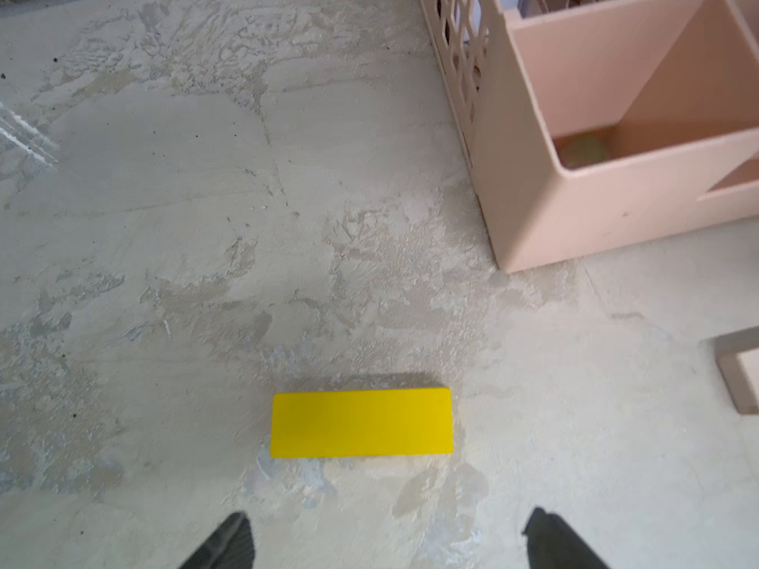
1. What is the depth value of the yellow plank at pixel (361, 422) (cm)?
Looks like 19 centimeters.
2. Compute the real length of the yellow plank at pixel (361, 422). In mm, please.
Somewhere around 91 millimeters.
